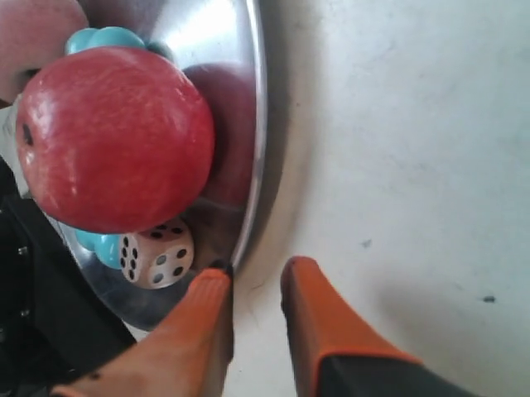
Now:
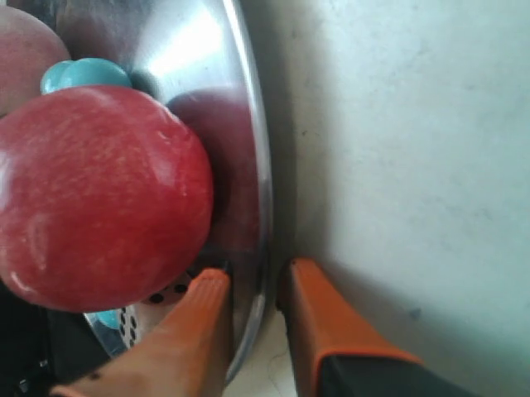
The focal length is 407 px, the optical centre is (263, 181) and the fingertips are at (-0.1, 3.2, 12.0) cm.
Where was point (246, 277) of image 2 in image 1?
[231, 227]
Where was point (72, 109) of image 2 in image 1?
[112, 61]
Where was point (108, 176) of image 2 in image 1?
[138, 116]
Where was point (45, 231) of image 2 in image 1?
[84, 155]
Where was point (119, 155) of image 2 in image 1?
[147, 101]
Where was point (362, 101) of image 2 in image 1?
[345, 81]
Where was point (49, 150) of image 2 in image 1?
[93, 90]
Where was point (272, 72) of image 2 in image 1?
[276, 53]
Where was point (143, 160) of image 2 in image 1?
[165, 108]
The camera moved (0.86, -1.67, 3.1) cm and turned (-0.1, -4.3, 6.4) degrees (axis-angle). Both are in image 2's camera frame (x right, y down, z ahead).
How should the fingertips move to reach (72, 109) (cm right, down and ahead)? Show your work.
In image 1: (112, 61)
Lens distortion: small
With the camera's turn undone = (112, 61) rotated by (0.1, 4.3, -6.4) degrees = (134, 79)
Shift in x = 134 - 72 = 62 px
Pixels from centre = 134 - 263 = -129 px
Depth = (focal length × move right - pixels from centre × move ahead) / shift = (407 × 0.86 - (-129) × 3.1) / 62 = (350.02 - (-399.9)) / 62 = 749.92 / 62 = 12.1 cm
Right of the camera = (x - centre x) × depth / focal length = (72 - 263) × 12.1 / 407 = -5.7 cm
Down from the camera = (y - centre y) × depth / focal length = (109 - 181) × 12.1 / 407 = -2.1 cm
From the fingertips = (right, down, depth) - fingertips = (-5.7, -2.1, 12.1) - (-0.1, 3.2, 12.0) = (-5.6, -5.3, 0.1) cm
Would the fingertips close on that exact spot? no
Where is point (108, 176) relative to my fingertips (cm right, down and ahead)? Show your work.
In image 1: (138, 116)
Lens distortion: small
With the camera's turn undone = (138, 116) rotated by (0.1, 4.3, -6.4) degrees = (164, 129)
Shift in x = 164 - 108 = 56 px
Pixels from centre = 164 - 263 = -99 px
Depth = (focal length × move right - pixels from centre × move ahead) / shift = (407 × 0.86 - (-99) × 3.1) / 56 = (350.02 - (-306.9)) / 56 = 656.92 / 56 = 11.7 cm
Right of the camera = (x - centre x) × depth / focal length = (108 - 263) × 11.7 / 407 = -4.5 cm
Down from the camera = (y - centre y) × depth / focal length = (176 - 181) × 11.7 / 407 = -0.1 cm
From the fingertips = (right, down, depth) - fingertips = (-4.5, -0.1, 11.7) - (-0.1, 3.2, 12.0) = (-4.4, -3.3, -0.3) cm
Would the fingertips close on that exact spot? no
